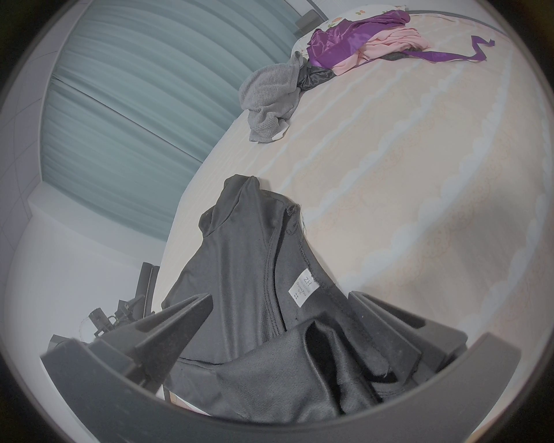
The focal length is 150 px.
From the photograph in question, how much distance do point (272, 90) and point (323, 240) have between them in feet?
1.128

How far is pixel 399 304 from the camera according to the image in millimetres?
73

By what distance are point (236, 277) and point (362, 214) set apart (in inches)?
6.78

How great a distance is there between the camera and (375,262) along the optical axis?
0.096 m

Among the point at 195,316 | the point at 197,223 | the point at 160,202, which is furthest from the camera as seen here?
the point at 160,202

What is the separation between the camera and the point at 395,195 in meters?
0.101

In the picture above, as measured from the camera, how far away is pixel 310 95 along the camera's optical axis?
281 millimetres

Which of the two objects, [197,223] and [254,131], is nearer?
[254,131]

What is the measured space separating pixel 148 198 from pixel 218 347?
7.036 ft

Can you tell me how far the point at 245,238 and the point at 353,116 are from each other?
22.9 cm

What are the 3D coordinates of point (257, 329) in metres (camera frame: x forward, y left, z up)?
(0.135, 0.020, -0.113)

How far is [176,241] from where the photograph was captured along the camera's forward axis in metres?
0.635

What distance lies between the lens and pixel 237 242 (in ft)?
0.742

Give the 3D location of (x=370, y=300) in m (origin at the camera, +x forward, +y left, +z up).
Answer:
(0.071, -0.054, -0.045)

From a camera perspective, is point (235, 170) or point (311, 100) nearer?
point (311, 100)

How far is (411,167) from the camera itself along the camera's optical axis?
3.79 inches

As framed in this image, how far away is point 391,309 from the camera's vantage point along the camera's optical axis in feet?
0.188

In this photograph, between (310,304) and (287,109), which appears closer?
(310,304)

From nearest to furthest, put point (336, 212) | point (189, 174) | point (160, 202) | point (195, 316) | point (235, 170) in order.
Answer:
point (195, 316) < point (336, 212) < point (235, 170) < point (189, 174) < point (160, 202)

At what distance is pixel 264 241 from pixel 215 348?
0.576ft

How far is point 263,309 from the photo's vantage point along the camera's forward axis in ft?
0.461

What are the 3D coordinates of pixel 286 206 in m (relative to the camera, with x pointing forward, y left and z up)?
(0.168, -0.011, 0.016)

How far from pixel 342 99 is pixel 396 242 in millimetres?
244
